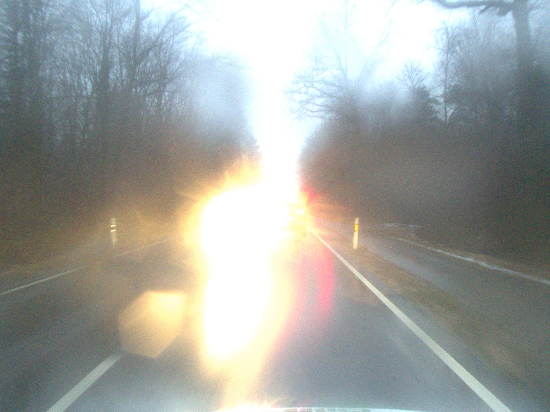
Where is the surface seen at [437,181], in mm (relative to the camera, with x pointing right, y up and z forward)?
(9891, 1435, 33307)

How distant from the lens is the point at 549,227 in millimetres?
19133

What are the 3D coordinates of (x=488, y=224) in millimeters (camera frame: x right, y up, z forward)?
(9346, -786, 23925)

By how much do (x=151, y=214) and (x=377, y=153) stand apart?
22552 millimetres

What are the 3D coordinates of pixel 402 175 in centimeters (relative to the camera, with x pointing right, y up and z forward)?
(1251, 284, 5387)

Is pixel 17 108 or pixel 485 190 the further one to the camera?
pixel 17 108

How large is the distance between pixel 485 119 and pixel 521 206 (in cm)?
460

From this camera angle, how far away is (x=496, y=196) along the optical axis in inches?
941

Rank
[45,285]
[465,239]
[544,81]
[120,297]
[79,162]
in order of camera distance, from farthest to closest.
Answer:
[79,162], [465,239], [544,81], [120,297], [45,285]

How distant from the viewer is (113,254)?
1890 centimetres

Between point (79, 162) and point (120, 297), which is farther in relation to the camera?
point (79, 162)

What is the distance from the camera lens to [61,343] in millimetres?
6284

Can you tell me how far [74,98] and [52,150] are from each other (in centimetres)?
603

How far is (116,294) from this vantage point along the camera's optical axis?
1905 centimetres

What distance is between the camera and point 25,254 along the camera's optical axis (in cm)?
2167

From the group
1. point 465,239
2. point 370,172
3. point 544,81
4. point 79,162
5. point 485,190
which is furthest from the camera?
point 370,172

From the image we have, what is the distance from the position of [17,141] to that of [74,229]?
5.57m

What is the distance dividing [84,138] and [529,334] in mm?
32936

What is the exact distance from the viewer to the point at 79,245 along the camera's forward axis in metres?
28.3

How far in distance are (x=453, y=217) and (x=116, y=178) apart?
78.2 ft

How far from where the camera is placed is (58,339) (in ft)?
21.0

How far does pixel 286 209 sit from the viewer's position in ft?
75.5
